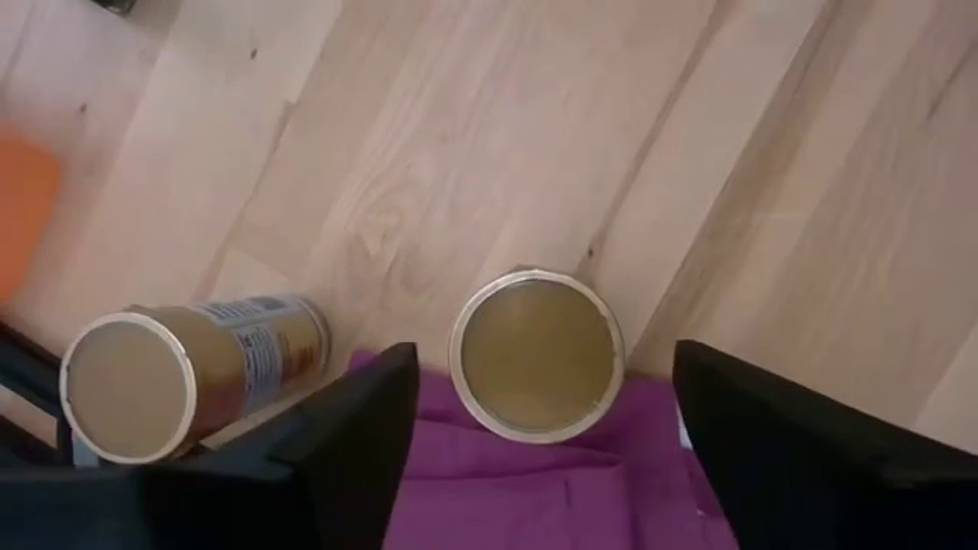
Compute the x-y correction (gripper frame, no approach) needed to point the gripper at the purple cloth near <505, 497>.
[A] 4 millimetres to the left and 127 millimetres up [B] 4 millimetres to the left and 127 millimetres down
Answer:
B
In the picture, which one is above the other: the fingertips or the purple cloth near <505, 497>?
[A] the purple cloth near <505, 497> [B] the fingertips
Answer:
B
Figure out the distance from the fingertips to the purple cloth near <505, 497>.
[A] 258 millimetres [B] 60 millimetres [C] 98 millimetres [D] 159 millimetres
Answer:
D
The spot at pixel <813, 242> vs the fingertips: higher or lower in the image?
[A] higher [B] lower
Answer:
A
